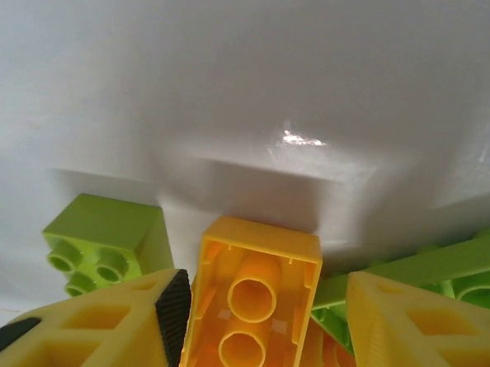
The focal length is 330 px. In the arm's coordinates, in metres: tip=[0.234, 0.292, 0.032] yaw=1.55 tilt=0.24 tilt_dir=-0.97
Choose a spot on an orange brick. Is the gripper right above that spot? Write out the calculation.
Orange brick: pixel (256, 272)
Going straight down, the gripper lands at: (267, 284)
Offset right in the picture ≈ -0.002 m
Offset up in the picture ≈ 0.009 m
Picture right, in the arm's axes = (cos(yaw), sin(yaw)) = (cos(1.55), sin(1.55)) = (0.021, 1.000)
Picture up, in the arm's axes = (-sin(yaw), cos(yaw)) = (-1.000, 0.021)
Move = offset right · picture right + offset up · picture up = -0.002 · (0.021, 1.000) + 0.009 · (-1.000, 0.021) = (-0.009, -0.002) m
Goal = tip + move = (0.234, 0.292) + (-0.009, -0.002) = (0.225, 0.290) m
Distance to move = √((-0.009)² + (-0.002)²) = 0.009 m
Lined up (within 0.02 m)? 0.009 < 0.02, so yes
